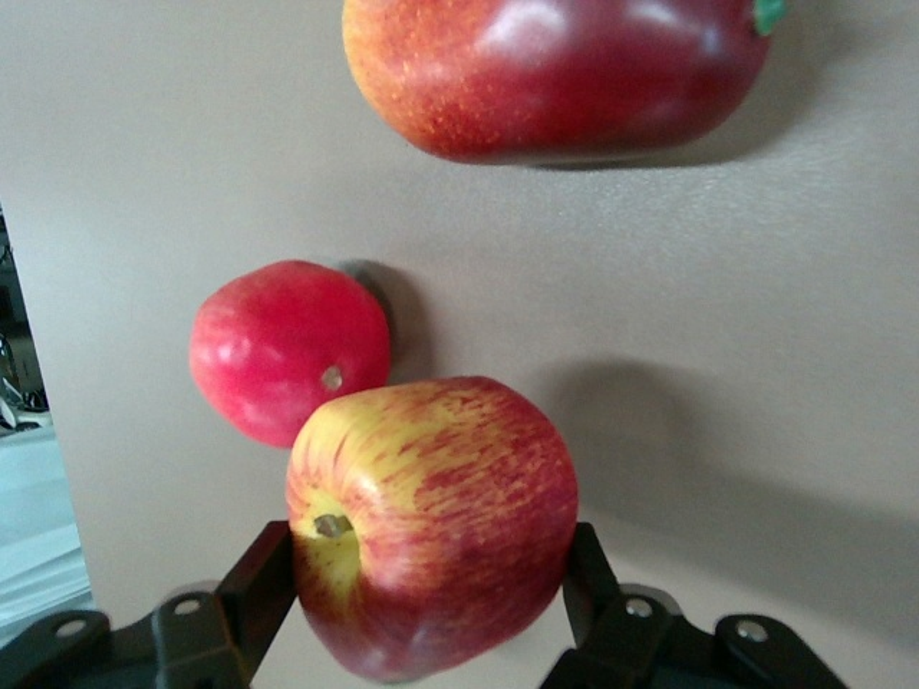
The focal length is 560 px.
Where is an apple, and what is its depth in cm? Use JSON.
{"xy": [432, 488], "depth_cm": 11.9}
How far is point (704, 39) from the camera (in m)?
0.10
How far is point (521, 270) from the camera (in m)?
0.19
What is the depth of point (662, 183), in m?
0.16
